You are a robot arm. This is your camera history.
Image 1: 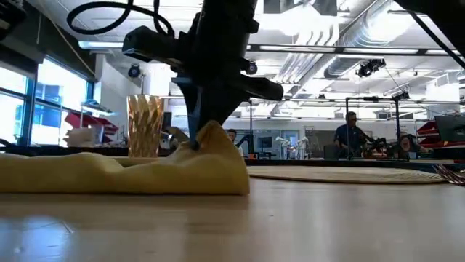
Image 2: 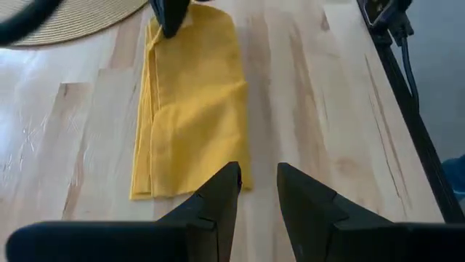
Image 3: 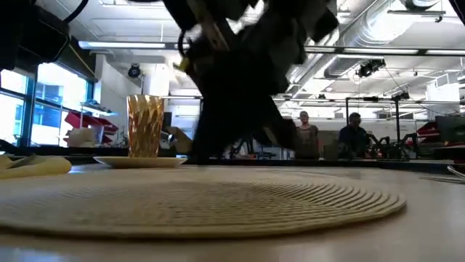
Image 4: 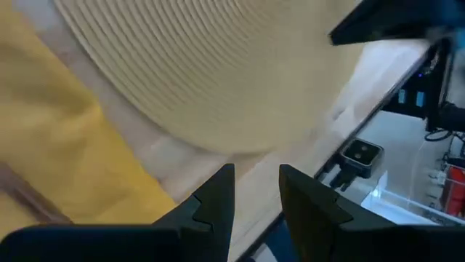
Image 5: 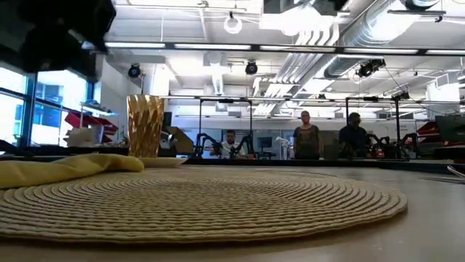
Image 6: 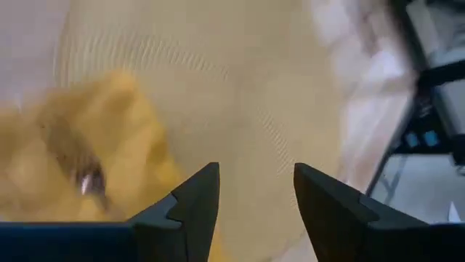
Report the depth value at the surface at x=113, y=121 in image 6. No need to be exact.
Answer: about 20 centimetres
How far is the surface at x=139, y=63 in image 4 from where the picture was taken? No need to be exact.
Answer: about 15 centimetres
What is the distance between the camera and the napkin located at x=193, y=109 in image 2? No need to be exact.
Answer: about 26 centimetres
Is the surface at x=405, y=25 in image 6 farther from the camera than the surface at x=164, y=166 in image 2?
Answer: yep
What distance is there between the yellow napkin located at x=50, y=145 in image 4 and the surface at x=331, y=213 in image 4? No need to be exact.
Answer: about 15 centimetres
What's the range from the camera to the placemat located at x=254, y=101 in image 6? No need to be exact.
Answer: about 31 centimetres
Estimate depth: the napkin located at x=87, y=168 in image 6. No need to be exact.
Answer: about 19 centimetres
